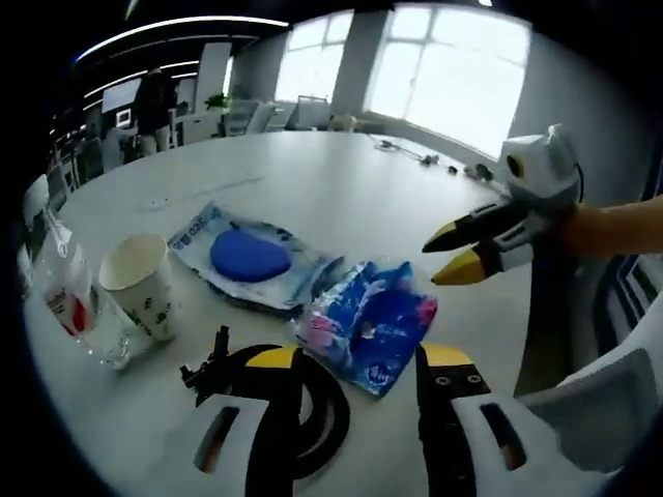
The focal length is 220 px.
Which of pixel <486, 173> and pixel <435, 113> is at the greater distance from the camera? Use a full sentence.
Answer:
Comparing pixel <435, 113> and pixel <486, 173>, the more distant object is pixel <435, 113>.
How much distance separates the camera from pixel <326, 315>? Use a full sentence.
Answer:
Looking through the camera, pixel <326, 315> is about 0.191 metres away.
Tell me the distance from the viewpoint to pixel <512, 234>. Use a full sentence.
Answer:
Pixel <512, 234> is at a depth of 0.156 metres.
